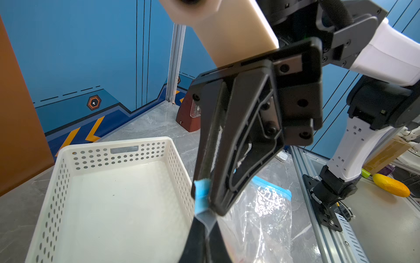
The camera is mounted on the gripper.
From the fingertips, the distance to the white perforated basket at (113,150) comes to 0.402 meters.
